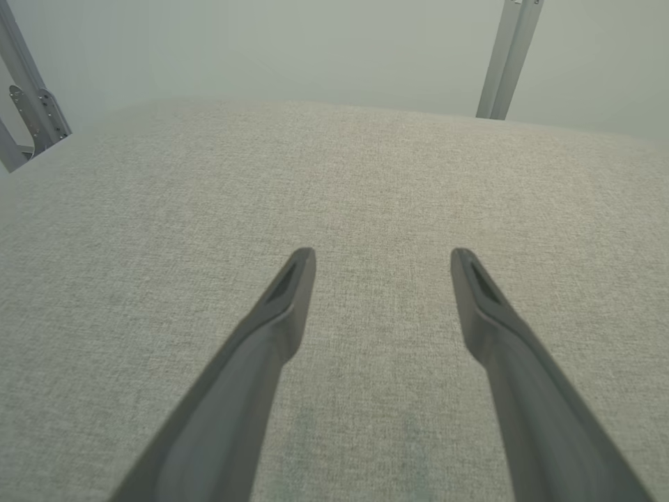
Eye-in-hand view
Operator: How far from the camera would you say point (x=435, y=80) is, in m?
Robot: Its depth is about 0.656 m.
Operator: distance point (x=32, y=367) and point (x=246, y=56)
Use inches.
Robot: Straight line: 25.5 in.
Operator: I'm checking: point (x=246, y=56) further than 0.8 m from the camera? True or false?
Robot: false
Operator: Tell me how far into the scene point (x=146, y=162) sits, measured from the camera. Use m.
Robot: Looks like 0.287 m.
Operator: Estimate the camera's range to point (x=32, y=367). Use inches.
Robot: It's roughly 6.6 in from the lens.
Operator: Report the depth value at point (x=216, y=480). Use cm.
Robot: Looks like 5.8 cm.
